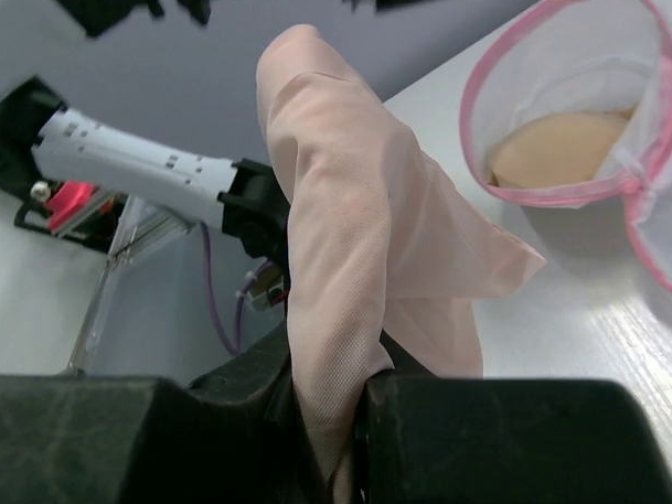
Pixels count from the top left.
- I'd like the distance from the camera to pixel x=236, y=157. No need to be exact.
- around 78 cm
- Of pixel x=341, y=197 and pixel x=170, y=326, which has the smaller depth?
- pixel x=341, y=197
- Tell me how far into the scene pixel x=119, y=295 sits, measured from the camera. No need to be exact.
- around 87 cm
